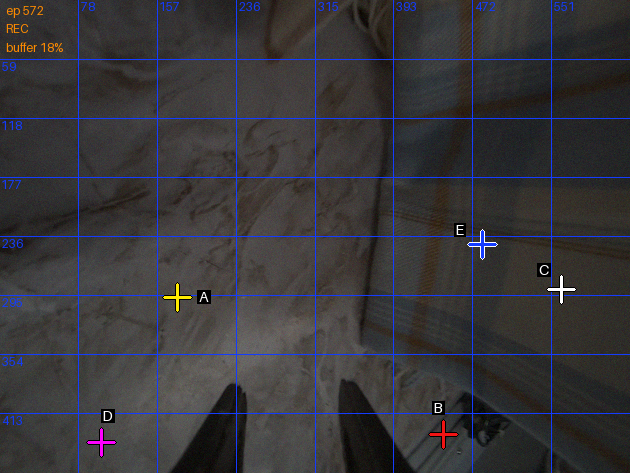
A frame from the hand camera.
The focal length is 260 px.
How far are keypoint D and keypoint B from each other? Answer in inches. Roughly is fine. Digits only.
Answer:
16
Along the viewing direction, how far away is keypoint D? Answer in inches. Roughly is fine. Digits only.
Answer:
6
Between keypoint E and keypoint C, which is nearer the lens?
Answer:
keypoint C
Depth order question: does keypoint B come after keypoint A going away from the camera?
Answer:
Yes.
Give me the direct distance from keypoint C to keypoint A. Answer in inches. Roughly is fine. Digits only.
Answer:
10
